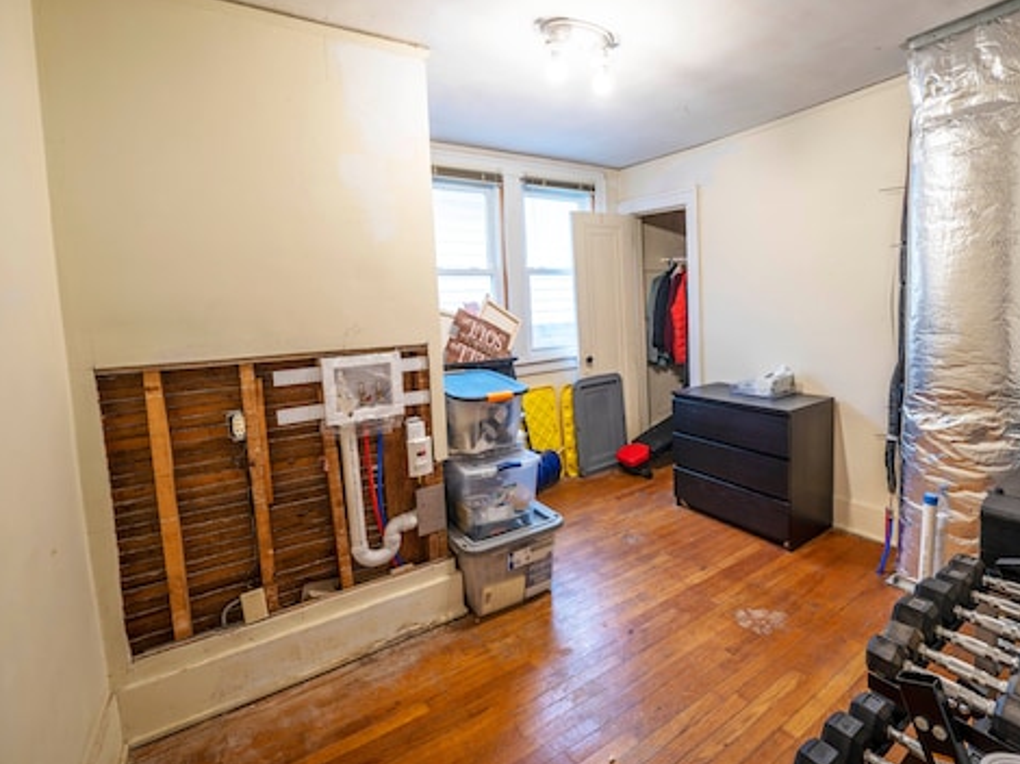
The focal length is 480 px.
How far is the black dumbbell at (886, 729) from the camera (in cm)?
74.6
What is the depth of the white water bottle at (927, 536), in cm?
201.4
